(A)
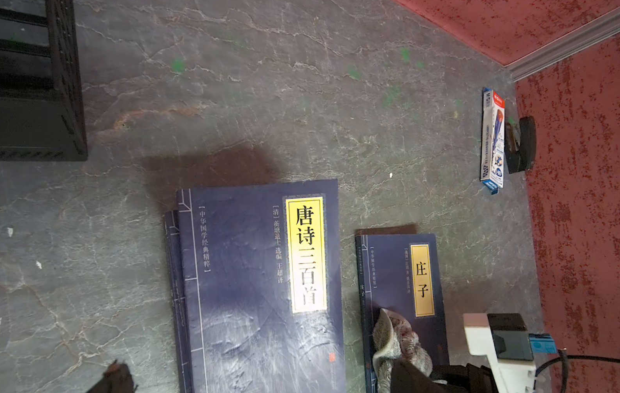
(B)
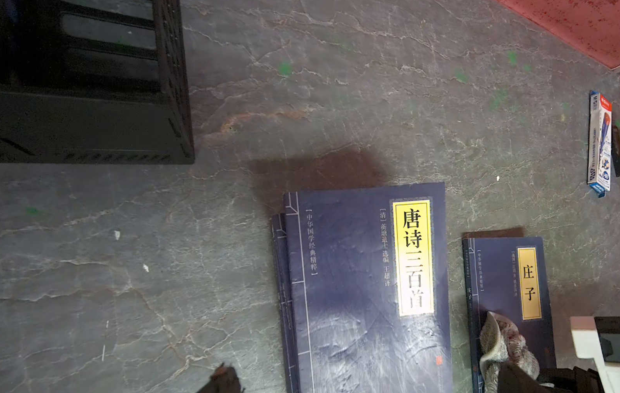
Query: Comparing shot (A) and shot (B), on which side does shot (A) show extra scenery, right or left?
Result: Right.
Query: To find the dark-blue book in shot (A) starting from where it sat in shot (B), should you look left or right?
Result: Left.
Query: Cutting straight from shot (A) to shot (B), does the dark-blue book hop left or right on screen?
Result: Right.
